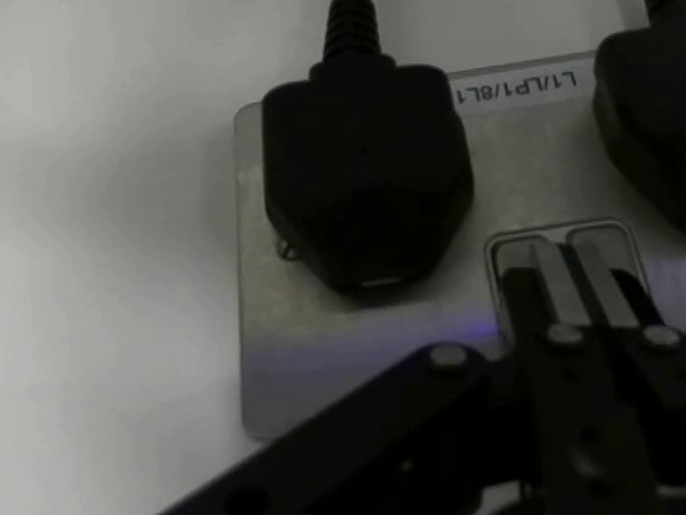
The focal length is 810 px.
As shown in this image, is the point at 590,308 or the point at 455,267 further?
the point at 455,267

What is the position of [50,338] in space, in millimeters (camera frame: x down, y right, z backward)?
(18, -67, -195)

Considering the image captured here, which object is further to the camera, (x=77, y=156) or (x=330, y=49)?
(x=77, y=156)

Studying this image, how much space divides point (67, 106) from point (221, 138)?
0.05 m

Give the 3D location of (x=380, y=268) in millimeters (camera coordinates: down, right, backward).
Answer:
(2, 9, -176)

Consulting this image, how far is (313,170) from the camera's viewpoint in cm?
17.2

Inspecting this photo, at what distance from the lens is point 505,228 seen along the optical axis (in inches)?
7.27

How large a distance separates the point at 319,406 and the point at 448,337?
31 millimetres

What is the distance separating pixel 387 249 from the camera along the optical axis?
0.17 meters

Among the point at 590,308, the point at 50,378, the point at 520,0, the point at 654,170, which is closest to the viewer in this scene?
the point at 590,308

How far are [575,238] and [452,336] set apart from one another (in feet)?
0.12

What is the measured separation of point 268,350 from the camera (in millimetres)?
182

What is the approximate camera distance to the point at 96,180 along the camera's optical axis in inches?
8.36

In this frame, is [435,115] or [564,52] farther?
[564,52]

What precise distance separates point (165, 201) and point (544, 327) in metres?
0.11

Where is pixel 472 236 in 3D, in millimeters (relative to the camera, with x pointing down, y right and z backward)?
(-5, 30, -185)

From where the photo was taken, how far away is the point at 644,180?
17.5 centimetres

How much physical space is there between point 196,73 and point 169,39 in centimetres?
1.6

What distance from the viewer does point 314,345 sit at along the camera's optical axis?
7.10 inches

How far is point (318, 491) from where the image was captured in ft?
0.31

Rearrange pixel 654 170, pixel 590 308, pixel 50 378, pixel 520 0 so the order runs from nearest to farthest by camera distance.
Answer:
1. pixel 590 308
2. pixel 654 170
3. pixel 50 378
4. pixel 520 0

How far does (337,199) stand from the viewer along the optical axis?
0.554ft

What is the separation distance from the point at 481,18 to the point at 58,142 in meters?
0.12
